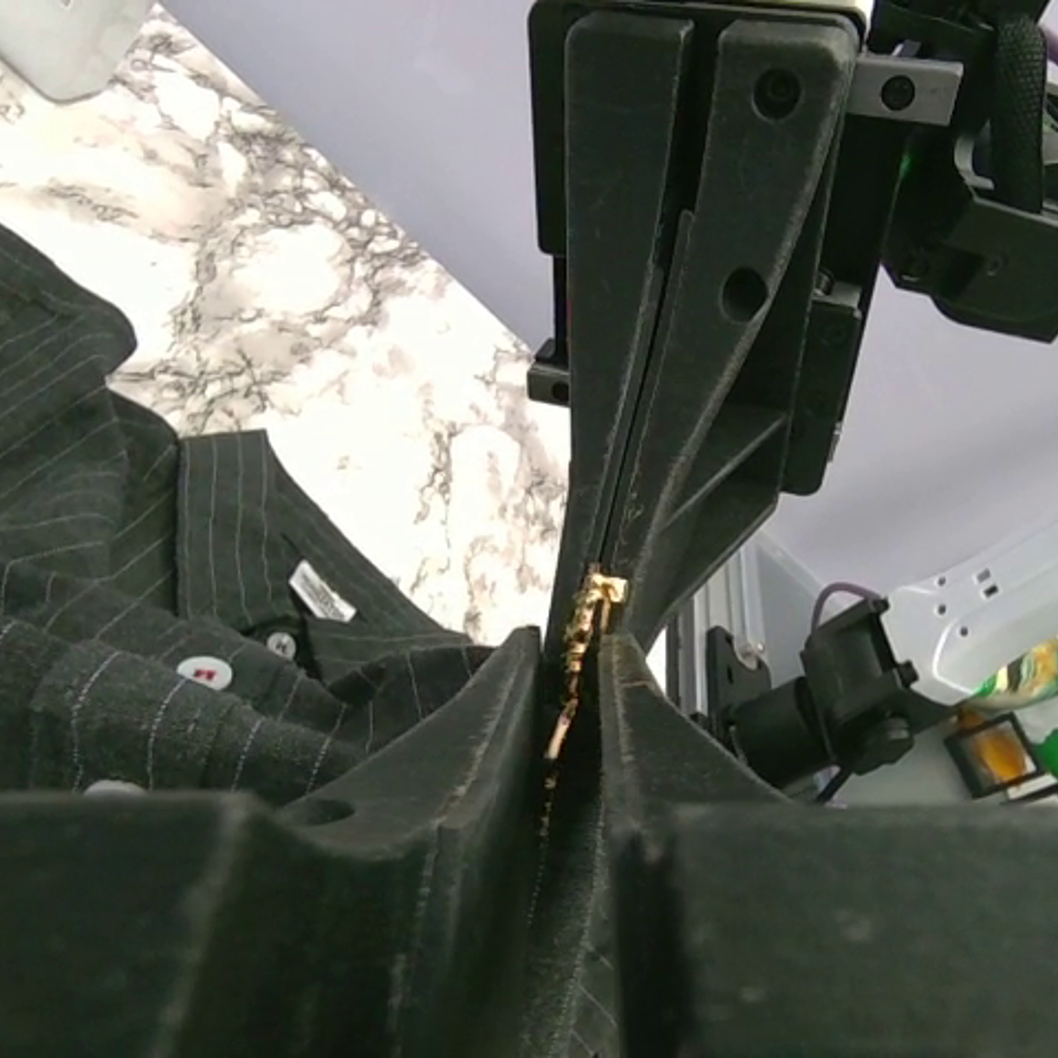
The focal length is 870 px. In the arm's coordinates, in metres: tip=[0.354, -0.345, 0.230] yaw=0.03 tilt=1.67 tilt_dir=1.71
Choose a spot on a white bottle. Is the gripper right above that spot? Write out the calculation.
White bottle: at (65, 45)
Where the gripper would land: (570, 648)
Offset right in the image ≈ -0.192 m
Offset up in the image ≈ 0.358 m
Image right, in the arm's axes = (cos(yaw), sin(yaw)) = (cos(0.03), sin(0.03)) = (1.000, 0.030)
Image up, in the arm's axes = (-sin(yaw), cos(yaw)) = (-0.030, 1.000)
Move = offset right × image right + offset up × image up = -0.192 × (1.000, 0.030) + 0.358 × (-0.030, 1.000) = (-0.203, 0.352) m
Target = tip + move = (0.354, -0.345) + (-0.203, 0.352) = (0.151, 0.007) m
Distance to move = √((-0.203)² + 0.352²) = 0.406 m
Lined up (within 0.02 m)? 0.406 ≥ 0.02, so no
